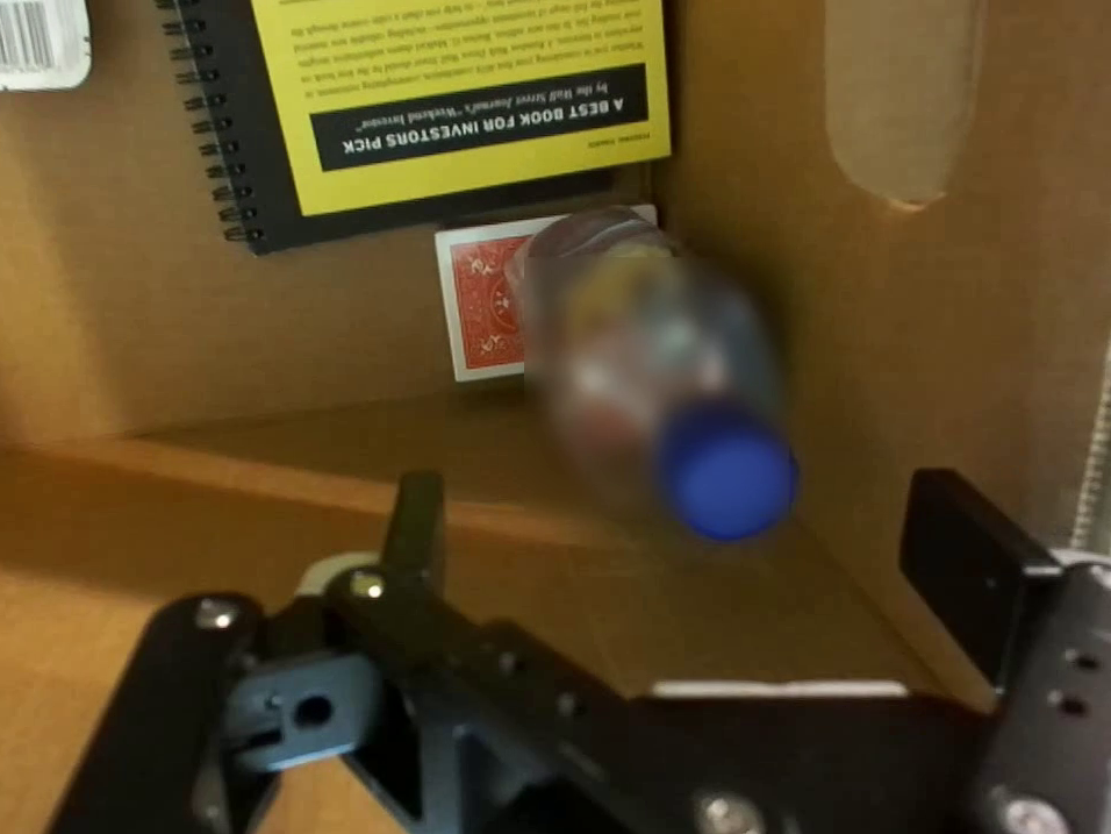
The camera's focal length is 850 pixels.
Before I do anything, I need to know how wide the blue cap is. I need it in millimetres. Roughly is fine. Reply in plain English.
The blue cap has a width of 32 millimetres.
In this image, which is closer: the bottle or the blue cap? Reply in plain English.
Of the bottle and the blue cap, the lower depth value goes to the blue cap.
How far is the bottle near (x=651, y=361) located from the blue cap near (x=729, y=475)? I need it in millimetres. Roughly is fine. Reply in plain English.
The Euclidean distance from the bottle to the blue cap measures 48 millimetres.
